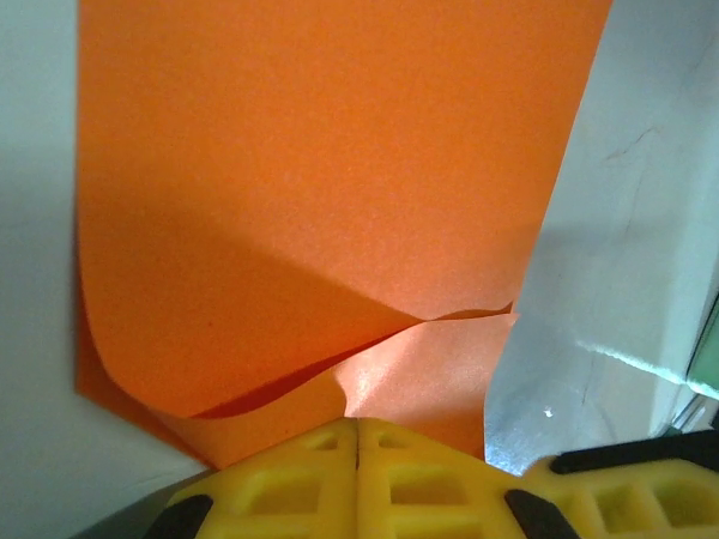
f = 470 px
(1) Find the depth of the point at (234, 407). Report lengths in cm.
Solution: I'd estimate 7.0cm.
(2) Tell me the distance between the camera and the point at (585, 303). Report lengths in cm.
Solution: Somewhere near 16.5cm.
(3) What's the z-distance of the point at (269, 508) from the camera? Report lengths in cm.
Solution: Close to 7.2cm.
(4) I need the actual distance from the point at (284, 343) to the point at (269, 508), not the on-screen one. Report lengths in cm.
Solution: Roughly 2.6cm in a straight line.
